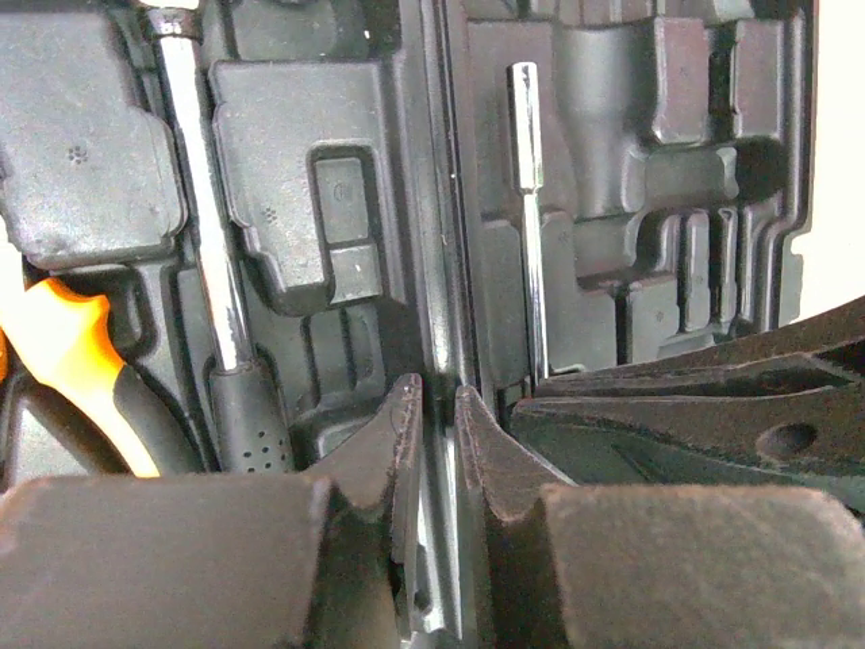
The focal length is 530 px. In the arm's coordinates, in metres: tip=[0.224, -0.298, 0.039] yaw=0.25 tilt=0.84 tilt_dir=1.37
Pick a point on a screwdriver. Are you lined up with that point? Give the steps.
Screwdriver: at (253, 445)
Spot straight below the gripper: (438, 395)
Offset right in the picture ≈ -0.050 m
Offset up in the picture ≈ -0.009 m
Picture right, in the arm's axes = (cos(yaw), sin(yaw)) = (cos(0.25), sin(0.25)) = (0.969, 0.247)
Picture up, in the arm's axes = (-sin(yaw), cos(yaw)) = (-0.247, 0.969)
Move = offset right × picture right + offset up × picture up = -0.050 × (0.969, 0.247) + (-0.009) × (-0.247, 0.969) = (-0.046, -0.021) m
Goal = tip + move = (0.224, -0.298) + (-0.046, -0.021) = (0.178, -0.319) m
Distance to move = √((-0.046)² + (-0.021)²) = 0.051 m
Lined up (within 0.02 m)? 0.051 ≥ 0.02, so no
